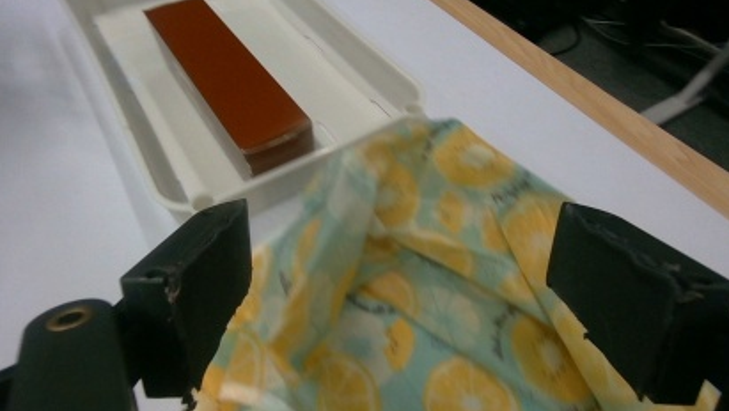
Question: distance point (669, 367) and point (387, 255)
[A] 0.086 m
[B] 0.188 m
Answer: B

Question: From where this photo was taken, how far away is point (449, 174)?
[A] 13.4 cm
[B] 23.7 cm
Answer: B

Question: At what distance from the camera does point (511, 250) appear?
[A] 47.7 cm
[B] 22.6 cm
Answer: B

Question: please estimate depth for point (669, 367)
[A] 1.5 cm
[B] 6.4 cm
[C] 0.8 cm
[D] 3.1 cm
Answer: B

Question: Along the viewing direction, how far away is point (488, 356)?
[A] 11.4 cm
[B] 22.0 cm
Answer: B

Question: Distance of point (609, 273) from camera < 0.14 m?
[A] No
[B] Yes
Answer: B

